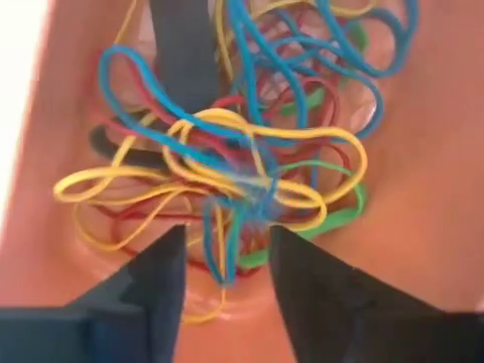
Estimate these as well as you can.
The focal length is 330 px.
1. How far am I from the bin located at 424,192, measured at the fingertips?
7.0 centimeters.
